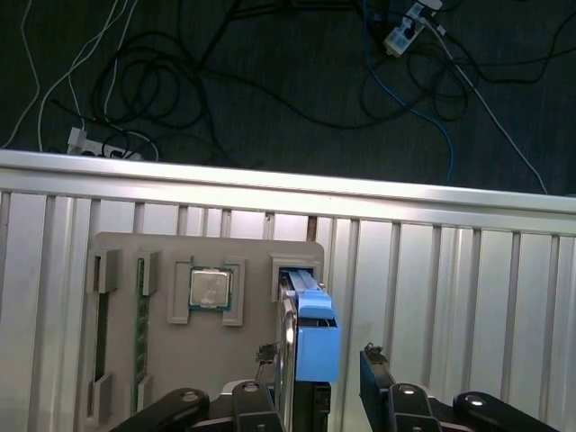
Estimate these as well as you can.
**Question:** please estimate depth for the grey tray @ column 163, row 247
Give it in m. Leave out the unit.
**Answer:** 0.311

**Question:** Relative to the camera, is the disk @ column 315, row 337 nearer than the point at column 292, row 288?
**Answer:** Yes

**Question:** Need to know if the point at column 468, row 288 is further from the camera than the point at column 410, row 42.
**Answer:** No

